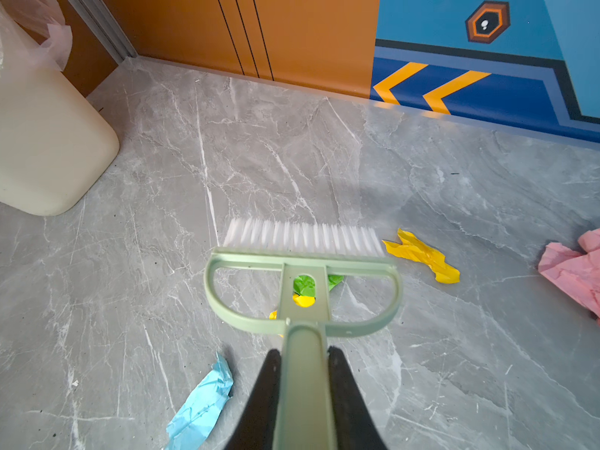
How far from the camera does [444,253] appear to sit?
30.0 centimetres

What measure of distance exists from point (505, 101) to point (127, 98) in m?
0.689

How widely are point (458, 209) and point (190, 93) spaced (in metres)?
0.514

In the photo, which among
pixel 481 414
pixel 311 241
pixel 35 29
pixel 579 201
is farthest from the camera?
pixel 35 29

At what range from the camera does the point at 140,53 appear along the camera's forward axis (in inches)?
24.56

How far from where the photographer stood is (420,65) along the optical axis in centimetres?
36.8

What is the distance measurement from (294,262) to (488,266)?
280mm

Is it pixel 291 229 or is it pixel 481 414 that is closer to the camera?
pixel 291 229

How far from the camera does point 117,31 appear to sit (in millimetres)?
583

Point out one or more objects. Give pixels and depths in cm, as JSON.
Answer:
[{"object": "brush", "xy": [304, 238], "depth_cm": 12.9}, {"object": "table", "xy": [265, 156], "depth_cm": 40.6}]

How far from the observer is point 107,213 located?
40.8 cm

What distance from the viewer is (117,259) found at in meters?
0.369

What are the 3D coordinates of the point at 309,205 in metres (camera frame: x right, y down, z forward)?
(0.014, -0.026, 0.356)

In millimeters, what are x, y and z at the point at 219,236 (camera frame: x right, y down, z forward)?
(-112, 14, 358)

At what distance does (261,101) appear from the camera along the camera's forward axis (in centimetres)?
46.4

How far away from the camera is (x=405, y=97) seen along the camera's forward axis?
42.1cm

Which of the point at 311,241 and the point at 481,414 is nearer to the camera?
the point at 311,241

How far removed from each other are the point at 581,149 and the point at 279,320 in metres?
0.465
